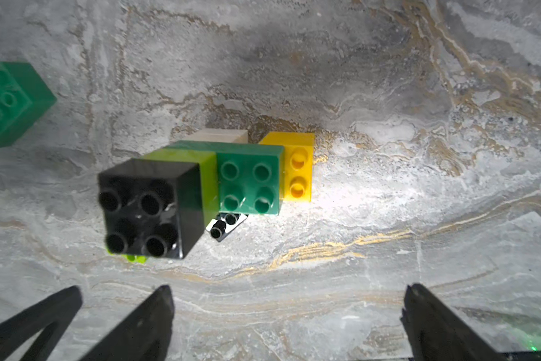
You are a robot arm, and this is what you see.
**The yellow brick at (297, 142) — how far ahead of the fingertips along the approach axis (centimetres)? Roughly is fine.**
8

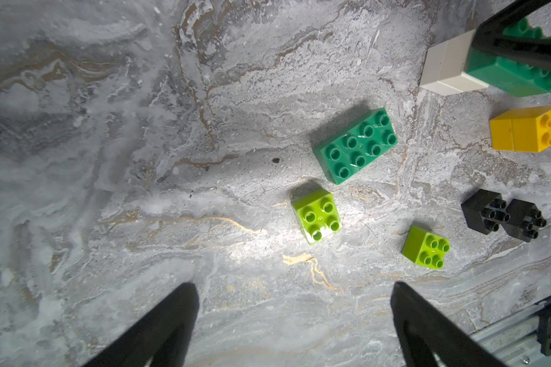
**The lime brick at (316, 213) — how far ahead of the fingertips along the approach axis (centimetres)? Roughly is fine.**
7

